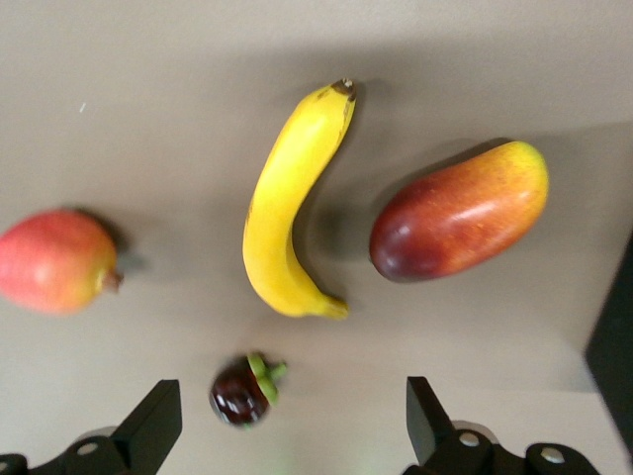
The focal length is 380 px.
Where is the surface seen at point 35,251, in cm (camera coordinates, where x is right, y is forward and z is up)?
(-20.0, 26.7, -0.7)

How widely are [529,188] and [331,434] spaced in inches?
14.07

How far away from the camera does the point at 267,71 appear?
24.1cm

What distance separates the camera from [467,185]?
8.79 inches

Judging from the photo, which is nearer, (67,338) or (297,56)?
(297,56)

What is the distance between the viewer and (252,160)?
27.5 cm

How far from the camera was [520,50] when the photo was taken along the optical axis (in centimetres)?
21.9

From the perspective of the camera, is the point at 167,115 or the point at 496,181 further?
the point at 167,115

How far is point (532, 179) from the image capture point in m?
0.217

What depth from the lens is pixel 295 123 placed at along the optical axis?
0.228 m

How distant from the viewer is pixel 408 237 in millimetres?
234

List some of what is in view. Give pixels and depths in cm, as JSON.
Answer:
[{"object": "round red fruit", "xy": [53, 261], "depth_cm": 27.0}, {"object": "green stalk", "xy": [259, 366], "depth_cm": 36.9}, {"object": "banana", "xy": [289, 203], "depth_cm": 24.8}, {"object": "oval red-and-yellow fruit", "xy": [460, 213], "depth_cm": 22.2}]

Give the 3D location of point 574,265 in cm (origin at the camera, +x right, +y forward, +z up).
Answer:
(19.5, 29.2, -1.8)

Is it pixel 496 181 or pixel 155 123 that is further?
pixel 155 123

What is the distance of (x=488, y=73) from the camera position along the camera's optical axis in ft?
0.747

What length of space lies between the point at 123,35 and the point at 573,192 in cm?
31.3

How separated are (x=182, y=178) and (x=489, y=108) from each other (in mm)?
218

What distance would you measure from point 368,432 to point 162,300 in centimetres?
27.1
